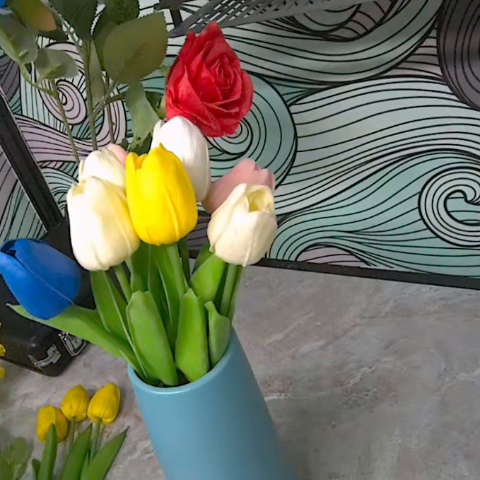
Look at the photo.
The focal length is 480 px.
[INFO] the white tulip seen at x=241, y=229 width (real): 0.033 m
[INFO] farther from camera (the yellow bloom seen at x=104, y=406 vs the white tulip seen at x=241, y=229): the yellow bloom
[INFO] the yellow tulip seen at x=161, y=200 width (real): 0.032 m
